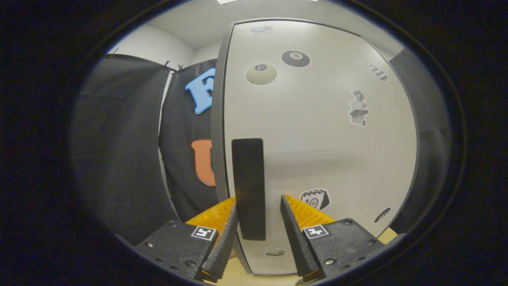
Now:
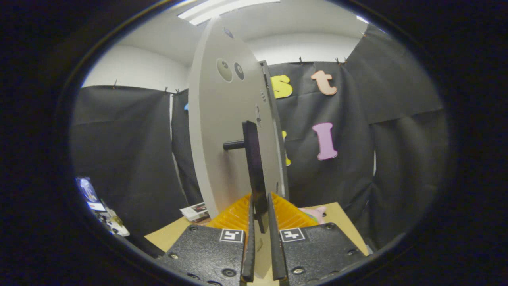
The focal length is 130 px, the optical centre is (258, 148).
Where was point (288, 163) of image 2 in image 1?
hidden
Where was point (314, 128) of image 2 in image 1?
hidden
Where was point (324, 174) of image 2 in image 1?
hidden
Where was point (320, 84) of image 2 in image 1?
hidden
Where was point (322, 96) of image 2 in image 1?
hidden
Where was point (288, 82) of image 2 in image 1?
hidden
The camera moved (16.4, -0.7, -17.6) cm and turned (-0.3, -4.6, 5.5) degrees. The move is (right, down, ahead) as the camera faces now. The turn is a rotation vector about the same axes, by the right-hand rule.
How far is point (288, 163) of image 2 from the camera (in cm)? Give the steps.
Same point in image 1: hidden, so can't triangulate
Depth ≈ 100.3 cm
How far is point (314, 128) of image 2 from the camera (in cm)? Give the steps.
Same point in image 1: hidden, so can't triangulate
Depth ≈ 94.3 cm
